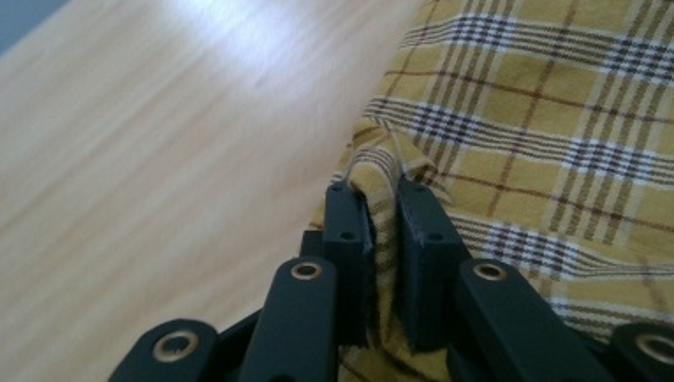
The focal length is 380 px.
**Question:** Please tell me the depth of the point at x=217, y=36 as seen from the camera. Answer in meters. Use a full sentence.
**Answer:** The estimated depth of the point at x=217, y=36 from the camera is 0.203 metres.

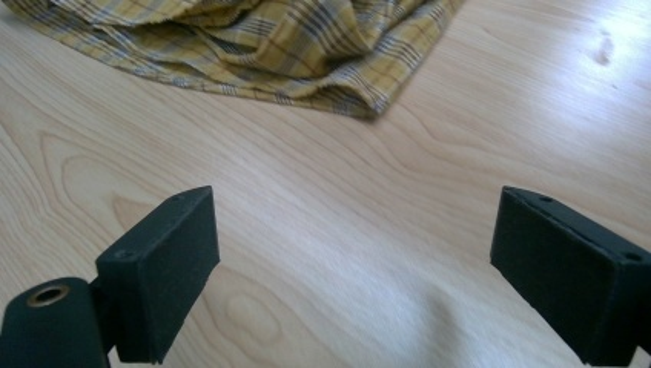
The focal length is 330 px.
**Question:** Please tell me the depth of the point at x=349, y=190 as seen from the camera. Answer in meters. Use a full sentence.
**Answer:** The estimated depth of the point at x=349, y=190 from the camera is 0.152 metres.

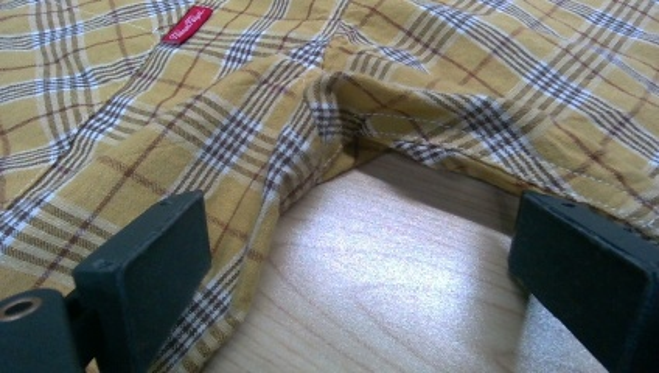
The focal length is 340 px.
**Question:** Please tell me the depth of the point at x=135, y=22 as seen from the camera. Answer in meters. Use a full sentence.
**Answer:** The estimated depth of the point at x=135, y=22 from the camera is 0.143 metres.

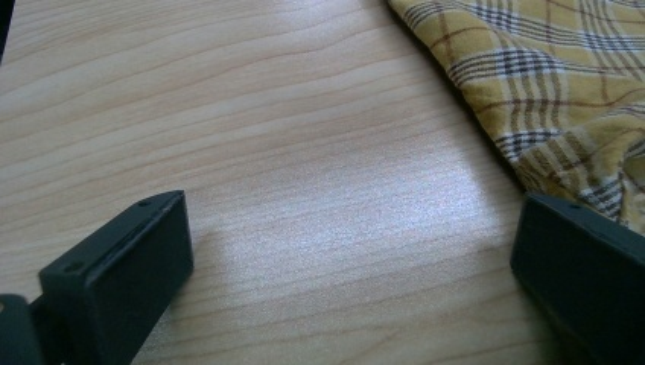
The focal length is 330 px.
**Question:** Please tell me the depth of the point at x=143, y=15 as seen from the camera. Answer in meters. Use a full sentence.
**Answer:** The estimated depth of the point at x=143, y=15 from the camera is 0.146 metres.

